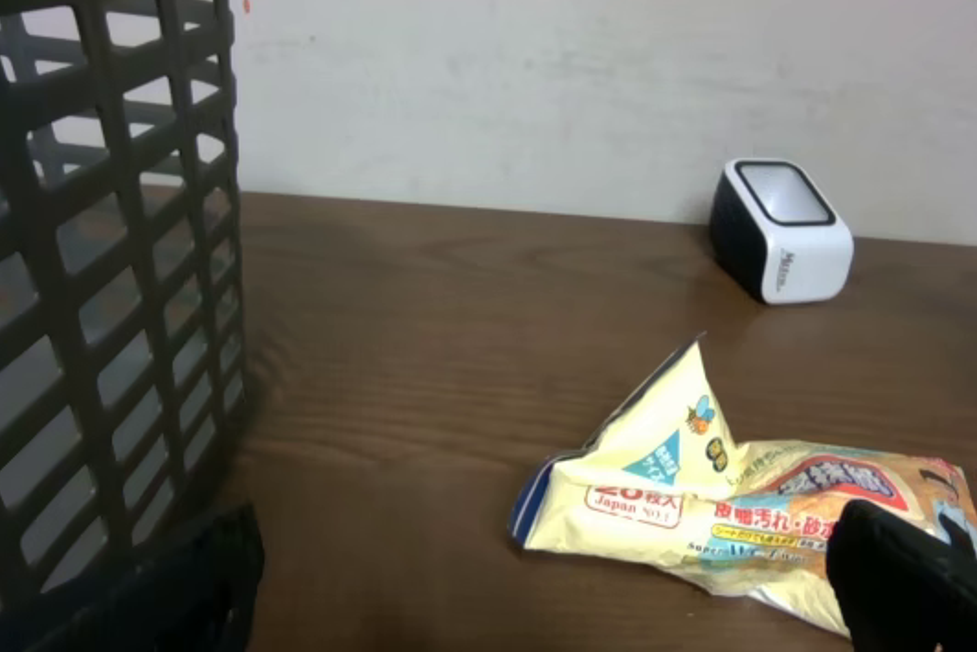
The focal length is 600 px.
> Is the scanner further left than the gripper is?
No
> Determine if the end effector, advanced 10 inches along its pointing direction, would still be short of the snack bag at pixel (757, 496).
No
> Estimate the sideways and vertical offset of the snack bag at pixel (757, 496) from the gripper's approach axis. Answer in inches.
right: 3.6; down: 4.0
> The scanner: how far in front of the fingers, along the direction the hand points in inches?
15.3
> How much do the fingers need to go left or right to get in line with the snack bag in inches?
right: 3.6
